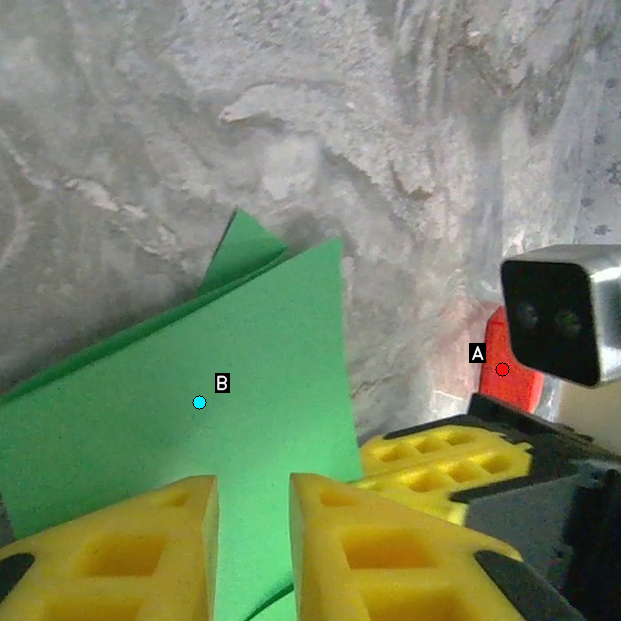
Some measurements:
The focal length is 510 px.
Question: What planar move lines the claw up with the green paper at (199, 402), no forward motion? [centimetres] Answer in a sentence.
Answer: Correction is 1.1 cm to the left and 0.7 cm up.

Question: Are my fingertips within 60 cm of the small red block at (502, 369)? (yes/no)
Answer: yes

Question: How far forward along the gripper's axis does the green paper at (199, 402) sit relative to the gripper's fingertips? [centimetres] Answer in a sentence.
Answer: That'd be 2.1 cm.

